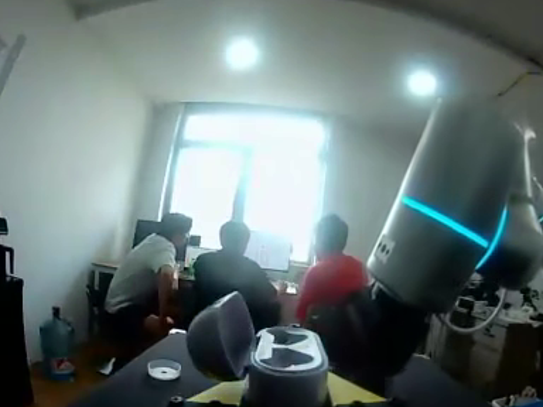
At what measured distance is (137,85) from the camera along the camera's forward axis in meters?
2.689

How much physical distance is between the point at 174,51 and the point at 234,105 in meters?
1.011

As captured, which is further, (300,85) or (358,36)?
(300,85)

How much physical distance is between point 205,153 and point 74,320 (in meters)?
2.065

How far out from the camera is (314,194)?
2.951 m

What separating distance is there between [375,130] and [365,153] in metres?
0.306

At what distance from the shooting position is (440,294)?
0.208 metres

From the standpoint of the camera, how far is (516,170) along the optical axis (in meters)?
0.196

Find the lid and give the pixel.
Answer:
[219,335]

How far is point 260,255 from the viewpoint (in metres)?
2.758

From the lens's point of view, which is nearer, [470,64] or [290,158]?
[470,64]

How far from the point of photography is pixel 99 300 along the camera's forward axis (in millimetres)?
1715

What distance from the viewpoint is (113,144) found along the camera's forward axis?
2450mm

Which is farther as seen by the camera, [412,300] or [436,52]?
[436,52]

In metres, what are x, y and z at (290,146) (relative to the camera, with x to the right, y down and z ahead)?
(0.191, -0.597, 3.049)

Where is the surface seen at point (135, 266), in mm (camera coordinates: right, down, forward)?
(-912, 383, 1802)

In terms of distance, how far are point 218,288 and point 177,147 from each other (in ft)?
6.666

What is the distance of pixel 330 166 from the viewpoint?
2.973m
